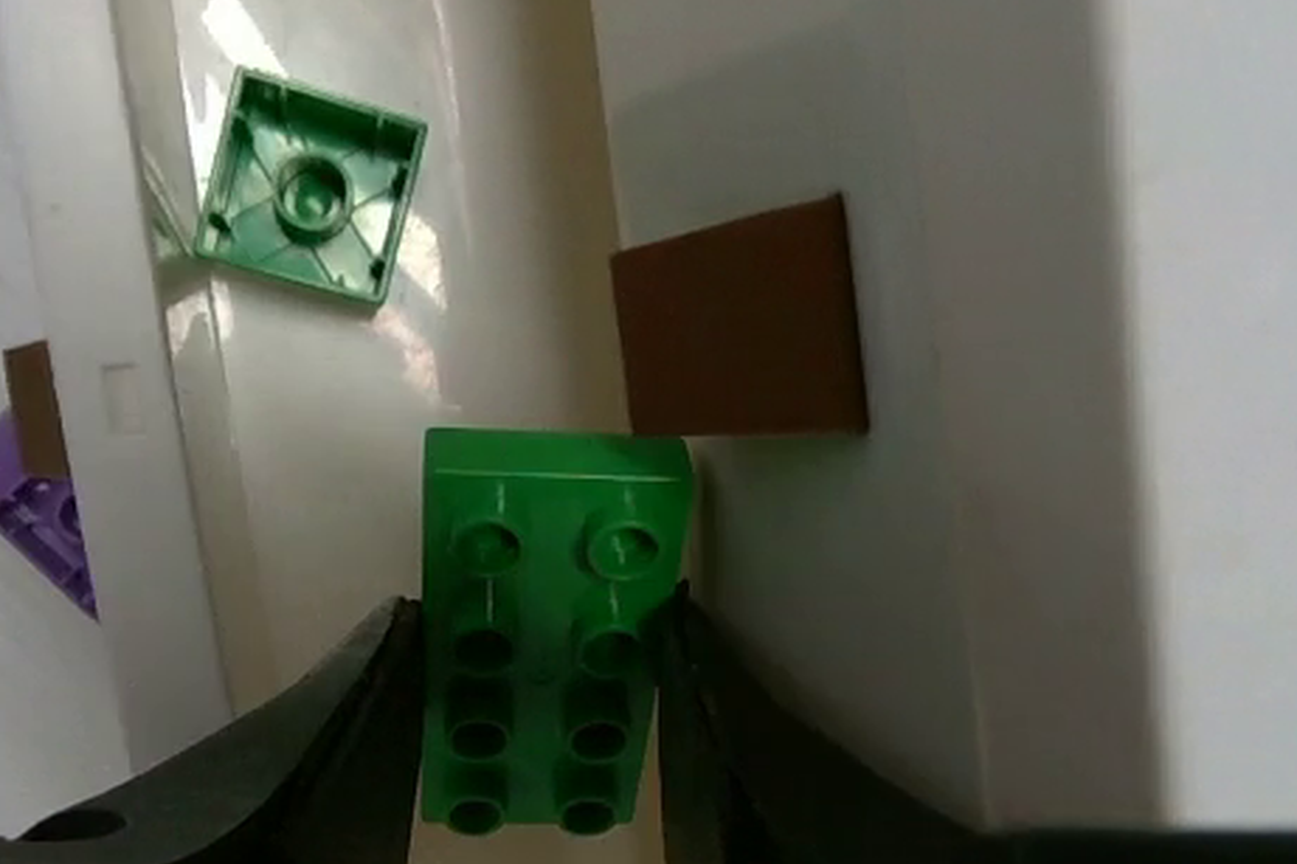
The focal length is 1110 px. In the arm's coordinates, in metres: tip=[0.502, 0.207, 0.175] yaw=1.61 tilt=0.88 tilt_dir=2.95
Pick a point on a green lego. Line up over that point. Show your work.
Green lego: pixel (550, 527)
Where the gripper would land: (545, 623)
Error right in the image ≈ -0.003 m
Error up in the image ≈ 0.014 m
Image right, in the arm's axes = (cos(yaw), sin(yaw)) = (cos(1.61), sin(1.61)) = (-0.039, 0.999)
Image up, in the arm's axes = (-sin(yaw), cos(yaw)) = (-0.999, -0.039)
Move = error right × image right + error up × image up = -0.003 × (-0.039, 0.999) + 0.014 × (-0.999, -0.039) = (-0.014, -0.004) m
New position = tip + move = (0.502, 0.207) + (-0.014, -0.004) = (0.488, 0.203) m
Distance to move = √((-0.014)² + (-0.004)²) = 0.015 m
Lined up before the move (within 0.02 m)? 0.015 < 0.02, so yes
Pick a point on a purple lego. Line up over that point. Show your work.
Purple lego: pixel (32, 510)
Where the gripper would land: (545, 623)
Error right in the image ≈ -0.092 m
Error up in the image ≈ 0.009 m
Image right, in the arm's axes = (cos(yaw), sin(yaw)) = (cos(1.61), sin(1.61)) = (-0.039, 0.999)
Image up, in the arm's axes = (-sin(yaw), cos(yaw)) = (-0.999, -0.039)
Move = error right × image right + error up × image up = -0.092 × (-0.039, 0.999) + 0.009 × (-0.999, -0.039) = (-0.005, -0.092) m
New position = tip + move = (0.502, 0.207) + (-0.005, -0.092) = (0.497, 0.115) m
Distance to move = √((-0.005)² + (-0.092)²) = 0.092 m
Lined up before the move (within 0.02 m)? 0.092 ≥ 0.02, so no
